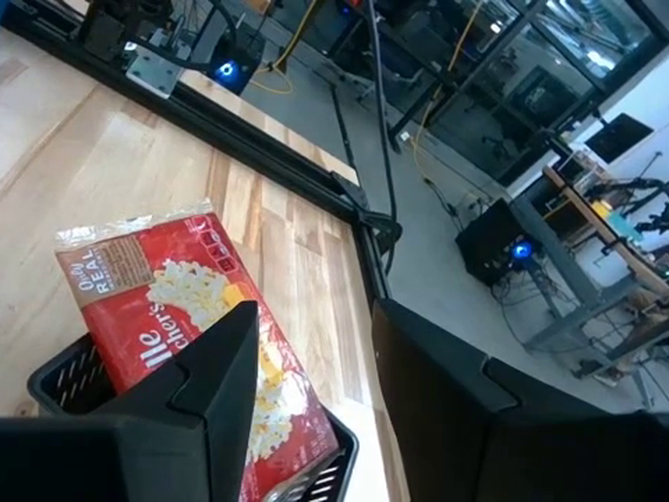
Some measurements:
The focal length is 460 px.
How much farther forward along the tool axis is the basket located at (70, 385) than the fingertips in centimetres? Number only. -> 8.2
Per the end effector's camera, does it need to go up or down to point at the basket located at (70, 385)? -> down
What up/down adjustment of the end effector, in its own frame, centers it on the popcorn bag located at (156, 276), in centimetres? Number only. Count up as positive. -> -4.1
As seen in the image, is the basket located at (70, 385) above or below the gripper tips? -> below
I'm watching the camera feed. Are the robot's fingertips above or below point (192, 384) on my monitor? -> above
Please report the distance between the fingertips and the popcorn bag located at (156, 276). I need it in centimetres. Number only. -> 15.0
